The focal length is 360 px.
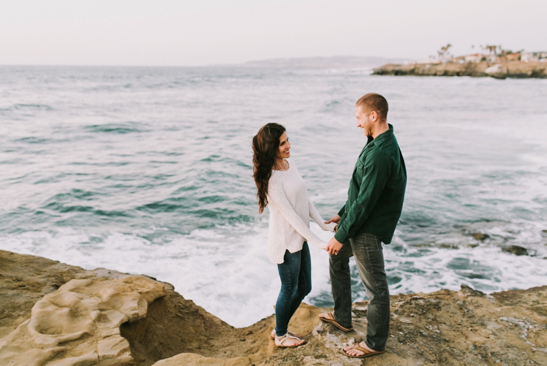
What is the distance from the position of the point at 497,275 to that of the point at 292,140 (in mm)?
11545

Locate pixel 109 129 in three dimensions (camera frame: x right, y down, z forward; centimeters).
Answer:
(-819, -268, 1806)

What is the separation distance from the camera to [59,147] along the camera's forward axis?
1456cm

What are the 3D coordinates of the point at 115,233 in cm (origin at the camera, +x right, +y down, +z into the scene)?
(-327, 104, 745)

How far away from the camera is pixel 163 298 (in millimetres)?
4086

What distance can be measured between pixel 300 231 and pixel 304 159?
10689 millimetres

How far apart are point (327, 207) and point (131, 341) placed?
6.47 meters

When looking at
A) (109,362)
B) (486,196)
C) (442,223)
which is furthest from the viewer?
(486,196)

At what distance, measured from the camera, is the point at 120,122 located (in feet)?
64.7

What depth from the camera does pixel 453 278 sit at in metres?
5.70

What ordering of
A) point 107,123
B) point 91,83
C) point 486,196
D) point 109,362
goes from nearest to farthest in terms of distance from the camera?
point 109,362 < point 486,196 < point 107,123 < point 91,83

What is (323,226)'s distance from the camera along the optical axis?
3293mm

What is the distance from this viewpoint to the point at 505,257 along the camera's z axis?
617 centimetres

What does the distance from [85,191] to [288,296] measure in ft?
28.3

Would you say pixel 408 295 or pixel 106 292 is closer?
pixel 106 292

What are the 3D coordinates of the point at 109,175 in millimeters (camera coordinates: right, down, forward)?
(-5157, -229, 11328)

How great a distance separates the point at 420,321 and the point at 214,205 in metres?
6.42

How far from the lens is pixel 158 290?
4043mm

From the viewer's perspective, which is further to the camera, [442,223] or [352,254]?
[442,223]

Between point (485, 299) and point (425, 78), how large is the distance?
6980 centimetres

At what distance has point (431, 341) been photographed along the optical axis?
3.31 metres

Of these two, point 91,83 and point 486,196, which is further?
point 91,83

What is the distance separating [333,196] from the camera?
9.86 metres
